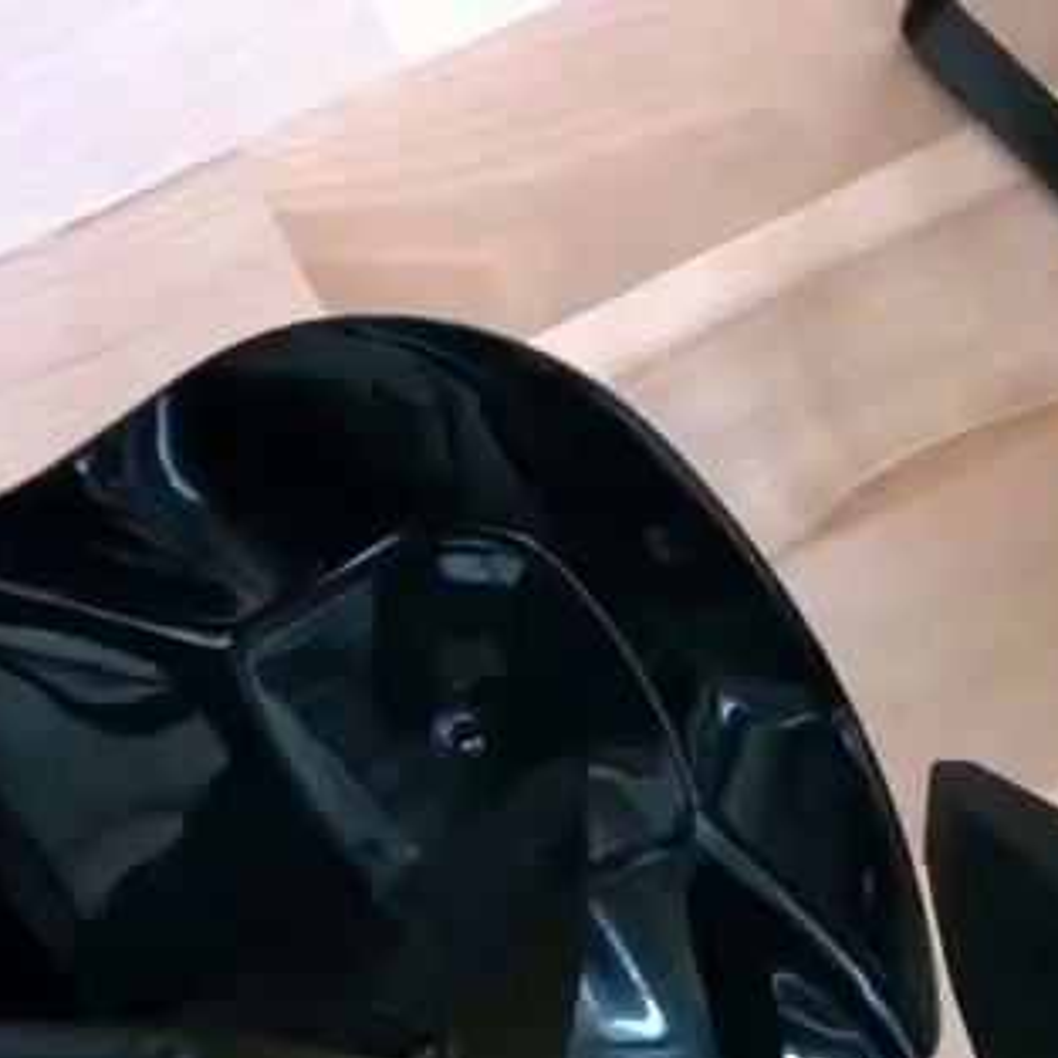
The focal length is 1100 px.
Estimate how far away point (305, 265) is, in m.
0.164
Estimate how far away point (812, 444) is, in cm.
16.5
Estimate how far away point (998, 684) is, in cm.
16.1
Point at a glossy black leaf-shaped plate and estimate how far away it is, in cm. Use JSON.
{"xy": [370, 603], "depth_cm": 10.6}
